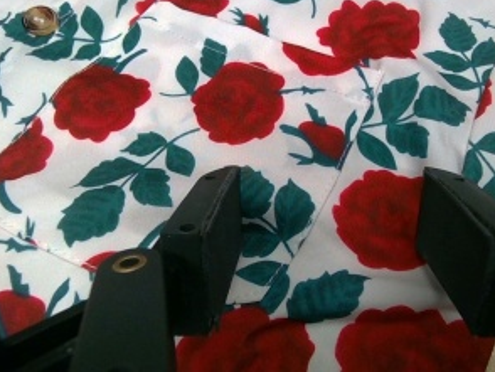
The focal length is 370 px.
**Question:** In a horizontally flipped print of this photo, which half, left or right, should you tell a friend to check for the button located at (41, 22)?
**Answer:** right

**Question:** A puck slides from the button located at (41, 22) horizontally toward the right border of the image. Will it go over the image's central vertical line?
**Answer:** yes

